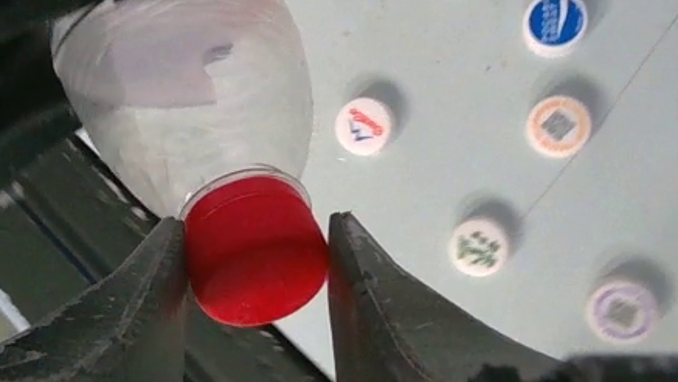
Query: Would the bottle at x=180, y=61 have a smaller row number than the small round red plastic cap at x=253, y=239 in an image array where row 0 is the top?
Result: yes
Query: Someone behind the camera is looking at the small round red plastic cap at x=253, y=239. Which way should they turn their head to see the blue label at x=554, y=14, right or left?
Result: right
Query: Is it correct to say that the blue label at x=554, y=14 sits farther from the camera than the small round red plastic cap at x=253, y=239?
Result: yes
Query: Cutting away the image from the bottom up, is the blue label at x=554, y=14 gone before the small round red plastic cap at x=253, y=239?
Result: no
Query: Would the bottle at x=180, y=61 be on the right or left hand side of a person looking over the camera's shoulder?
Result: left
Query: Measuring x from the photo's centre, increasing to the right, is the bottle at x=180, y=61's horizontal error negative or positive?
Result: negative
